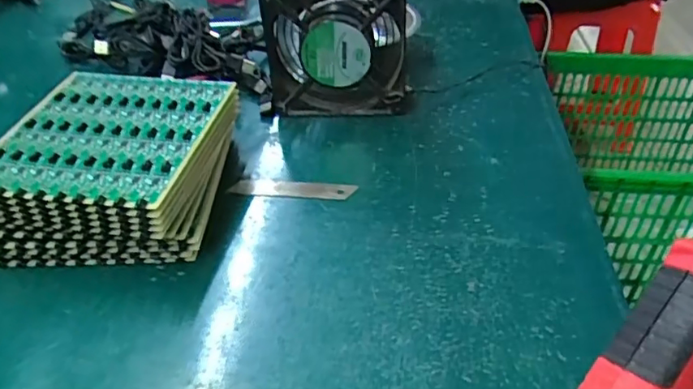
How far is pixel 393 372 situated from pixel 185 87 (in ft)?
0.911

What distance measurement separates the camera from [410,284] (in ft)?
1.204

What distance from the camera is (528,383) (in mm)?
306

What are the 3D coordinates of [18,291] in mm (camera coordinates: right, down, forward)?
(-217, 64, 381)

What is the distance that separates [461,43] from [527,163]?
9.15 inches

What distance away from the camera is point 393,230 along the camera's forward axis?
0.406 meters

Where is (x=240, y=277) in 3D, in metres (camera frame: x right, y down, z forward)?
(-0.071, 0.056, 0.380)

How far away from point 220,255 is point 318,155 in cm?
13.2

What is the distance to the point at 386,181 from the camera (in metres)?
0.448

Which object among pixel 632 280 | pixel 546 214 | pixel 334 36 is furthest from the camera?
pixel 632 280

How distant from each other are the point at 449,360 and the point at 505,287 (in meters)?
0.068

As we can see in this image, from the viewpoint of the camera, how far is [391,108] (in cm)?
51.6

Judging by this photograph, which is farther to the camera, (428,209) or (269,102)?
(269,102)

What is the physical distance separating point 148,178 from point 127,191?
1.6 cm

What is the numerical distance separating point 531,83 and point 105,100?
388mm

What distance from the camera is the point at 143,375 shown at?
327 mm

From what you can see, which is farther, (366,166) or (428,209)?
(366,166)

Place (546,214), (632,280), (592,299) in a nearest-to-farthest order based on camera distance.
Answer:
(592,299) < (546,214) < (632,280)

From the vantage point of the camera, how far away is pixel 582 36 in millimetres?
1835

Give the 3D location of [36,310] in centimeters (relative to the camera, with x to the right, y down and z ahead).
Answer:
(-19.8, 7.5, 36.8)

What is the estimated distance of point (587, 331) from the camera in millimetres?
330

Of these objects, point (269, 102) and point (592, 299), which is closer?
point (592, 299)

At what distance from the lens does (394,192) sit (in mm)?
439
